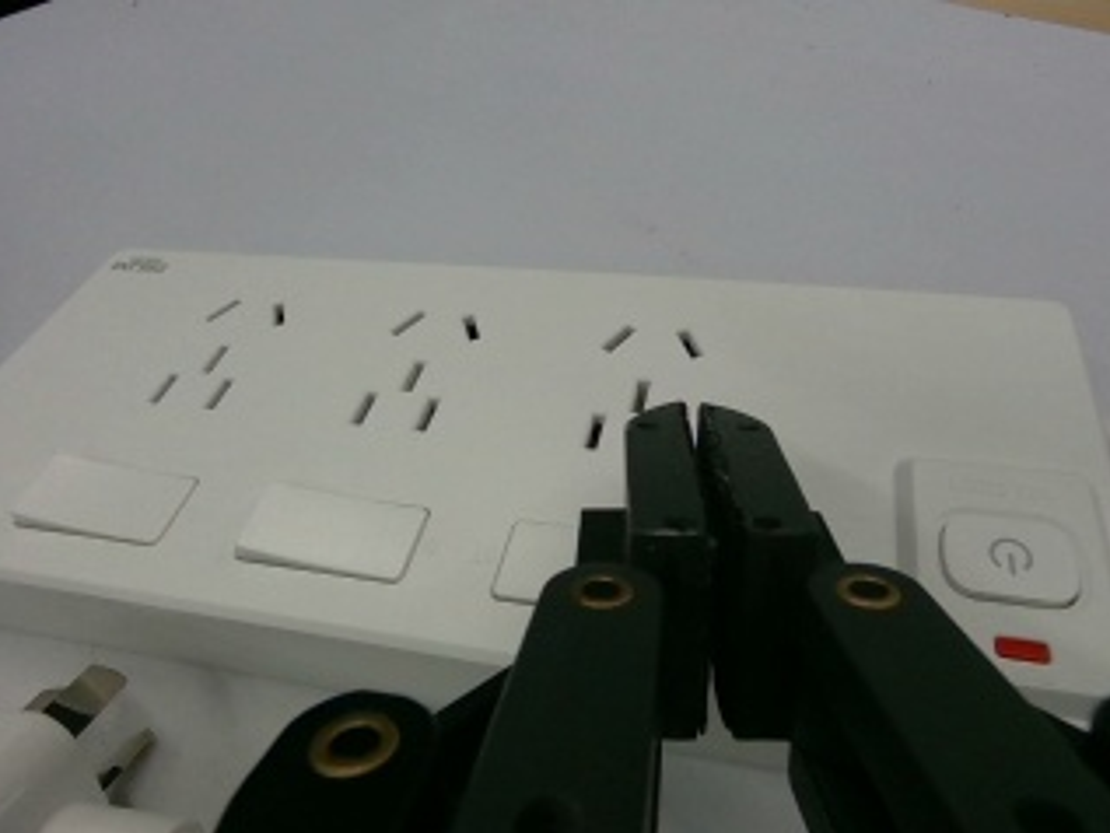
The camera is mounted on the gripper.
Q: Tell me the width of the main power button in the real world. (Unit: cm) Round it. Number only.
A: 2
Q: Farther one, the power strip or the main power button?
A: power strip
